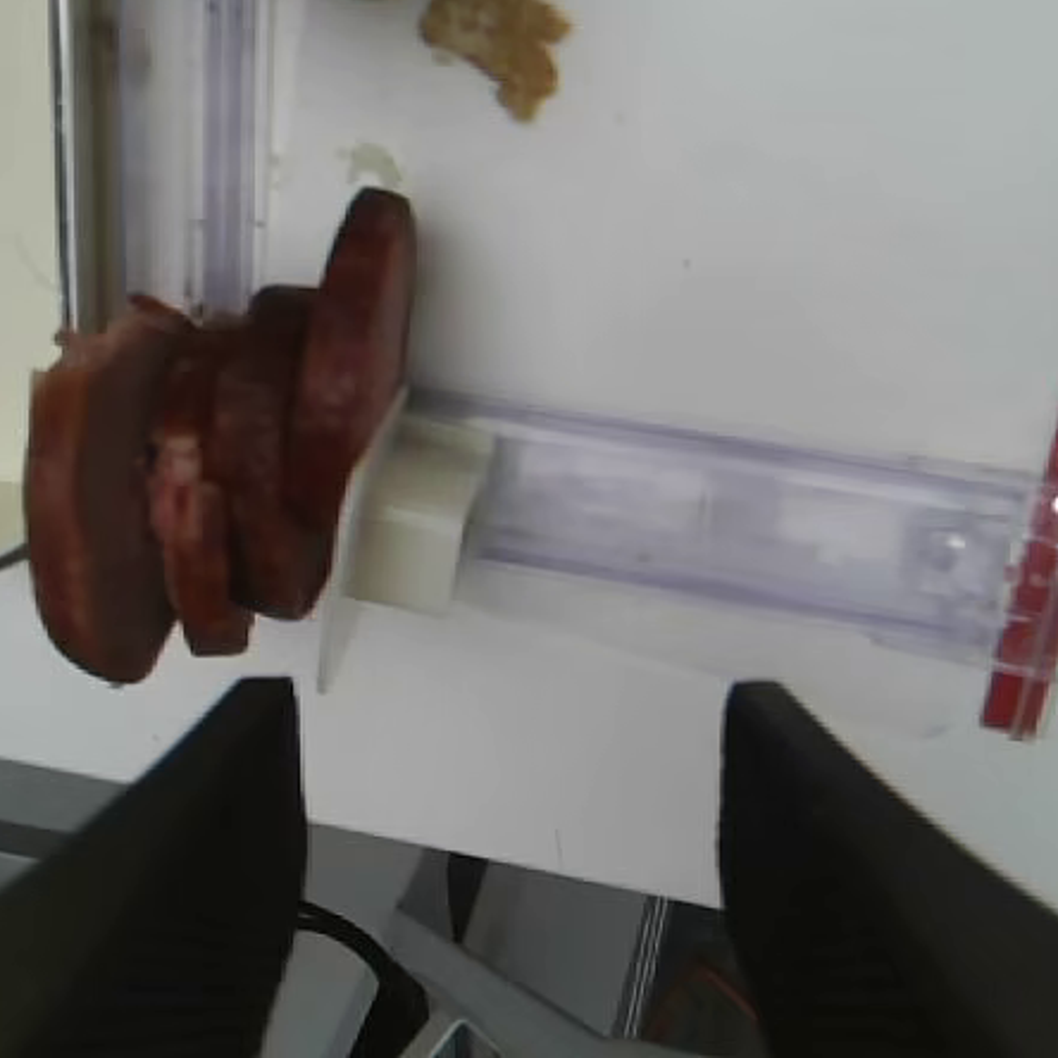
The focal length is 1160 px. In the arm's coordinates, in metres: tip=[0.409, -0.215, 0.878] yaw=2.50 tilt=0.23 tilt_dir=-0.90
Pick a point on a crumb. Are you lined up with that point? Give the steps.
Crumb: pixel (489, 20)
Spot straight below the gripper: (637, 440)
Error right in the picture: about -0.029 m
Error up in the picture: about 0.076 m
Picture right, in the arm's axes = (cos(yaw), sin(yaw)) = (cos(2.50), sin(2.50)) = (-0.801, 0.598)
Picture up, in the arm's axes = (-sin(yaw), cos(yaw)) = (-0.598, -0.801)
Move = error right * picture right + error up * picture up = -0.029 * (-0.801, 0.598) + 0.076 * (-0.598, -0.801) = (-0.022, -0.078) m
Goal = tip + move = (0.409, -0.215) + (-0.022, -0.078) = (0.387, -0.293) m
Length of the move = sqrt((-0.022)^2 + (-0.078)^2) = 0.081 m
Lined up (within 0.02 m)? 0.081 >= 0.02, so no
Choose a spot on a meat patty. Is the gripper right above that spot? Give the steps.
Meat patty: pixel (96, 568)
Spot straight below the gripper: (637, 440)
Error right in the picture: about -0.073 m
Error up in the picture: about -0.003 m
Picture right, in the arm's axes = (cos(yaw), sin(yaw)) = (cos(2.50), sin(2.50)) = (-0.801, 0.598)
Picture up, in the arm's axes = (-sin(yaw), cos(yaw)) = (-0.598, -0.801)
Move = error right * picture right + error up * picture up = -0.073 * (-0.801, 0.598) + (-0.003) * (-0.598, -0.801) = (0.060, -0.041) m
Goal = tip + move = (0.409, -0.215) + (0.060, -0.041) = (0.469, -0.256) m
Length of the move = sqrt(0.060^2 + (-0.041)^2) = 0.073 m
Lined up (within 0.02 m)? 0.073 >= 0.02, so no
